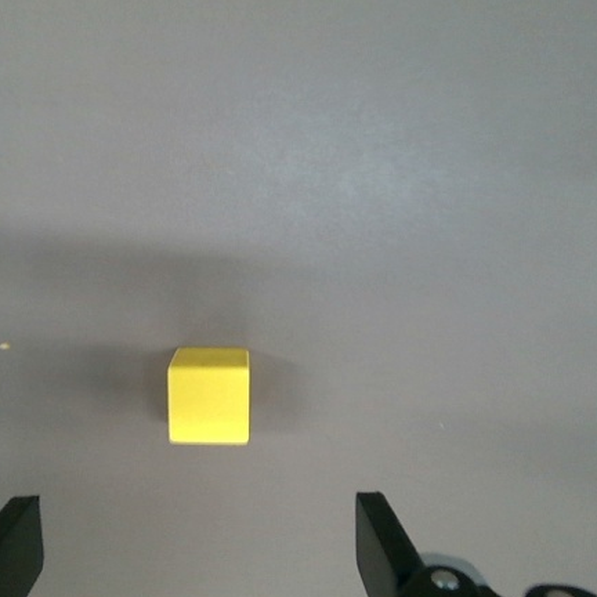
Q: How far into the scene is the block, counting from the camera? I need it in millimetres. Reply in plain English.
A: About 313 mm.
